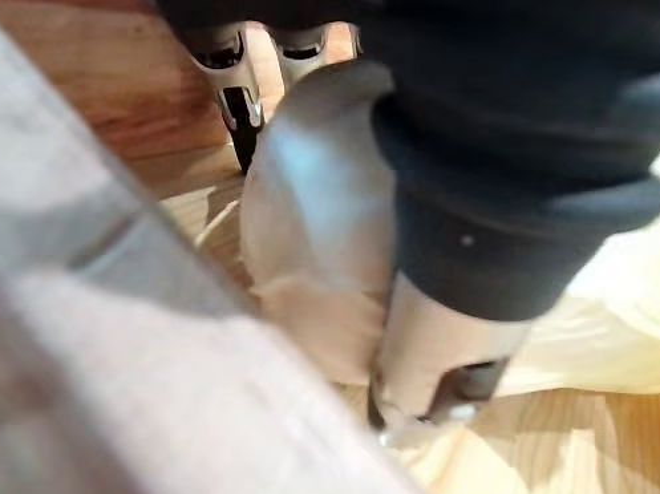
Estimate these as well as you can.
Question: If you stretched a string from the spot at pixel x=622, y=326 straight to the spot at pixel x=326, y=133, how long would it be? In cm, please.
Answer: 9.4 cm

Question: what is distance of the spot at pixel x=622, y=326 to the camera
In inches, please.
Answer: 4.1 in

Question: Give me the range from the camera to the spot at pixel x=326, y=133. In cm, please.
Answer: 8.6 cm

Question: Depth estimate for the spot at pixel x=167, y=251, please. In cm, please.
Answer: 7.7 cm

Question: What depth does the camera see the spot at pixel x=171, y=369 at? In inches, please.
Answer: 2.6 in

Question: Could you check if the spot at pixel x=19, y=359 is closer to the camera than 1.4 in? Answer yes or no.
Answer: no

